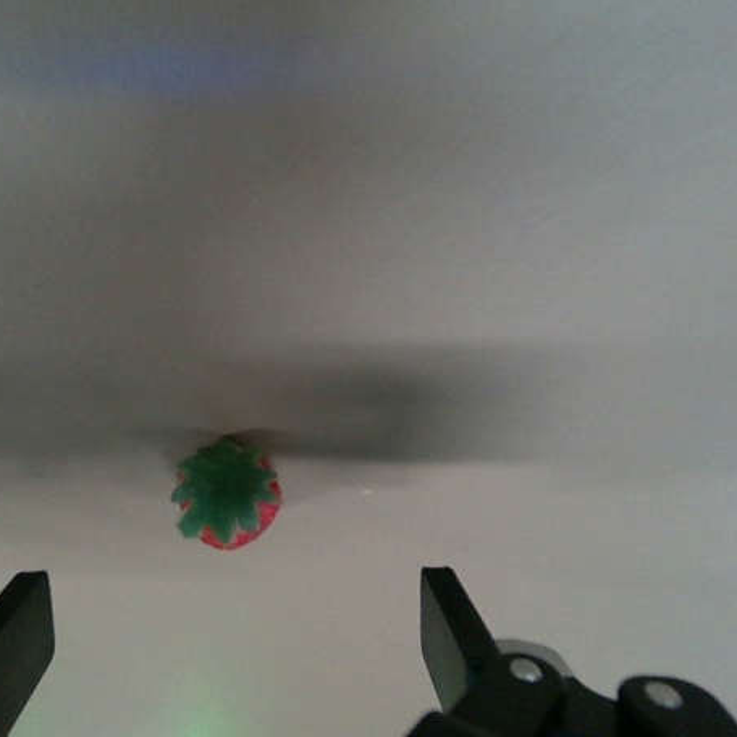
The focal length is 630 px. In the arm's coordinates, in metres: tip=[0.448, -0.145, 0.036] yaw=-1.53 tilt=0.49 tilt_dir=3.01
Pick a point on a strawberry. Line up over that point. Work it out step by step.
Strawberry: at (227, 493)
Where the gripper would land: (247, 511)
Offset right in the picture ≈ -0.007 m
Offset up in the picture ≈ 0.003 m
Picture right, in the arm's axes = (cos(yaw), sin(yaw)) = (cos(-1.53), sin(-1.53)) = (0.041, -0.999)
Picture up, in the arm's axes = (-sin(yaw), cos(yaw)) = (0.999, 0.041)
Move = offset right × picture right + offset up × picture up = -0.007 × (0.041, -0.999) + 0.003 × (0.999, 0.041) = (0.003, 0.007) m
Goal = tip + move = (0.448, -0.145) + (0.003, 0.007) = (0.451, -0.138) m
Distance to move = √(0.003² + 0.007²) = 0.008 m
Lined up already (within 0.02 m)? 0.008 < 0.02, so yes
